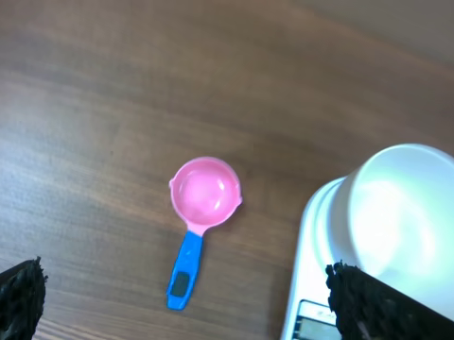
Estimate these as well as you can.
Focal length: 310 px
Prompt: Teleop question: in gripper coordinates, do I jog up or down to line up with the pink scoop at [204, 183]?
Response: down

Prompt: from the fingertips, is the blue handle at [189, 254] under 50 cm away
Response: yes

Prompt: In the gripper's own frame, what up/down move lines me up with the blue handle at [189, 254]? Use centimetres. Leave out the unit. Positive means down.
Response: 15

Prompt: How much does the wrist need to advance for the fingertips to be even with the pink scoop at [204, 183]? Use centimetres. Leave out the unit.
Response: 24

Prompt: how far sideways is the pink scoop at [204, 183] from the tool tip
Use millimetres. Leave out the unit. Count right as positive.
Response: 13

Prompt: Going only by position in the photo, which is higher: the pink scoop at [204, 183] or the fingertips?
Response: the pink scoop at [204, 183]

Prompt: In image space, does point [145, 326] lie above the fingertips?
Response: no

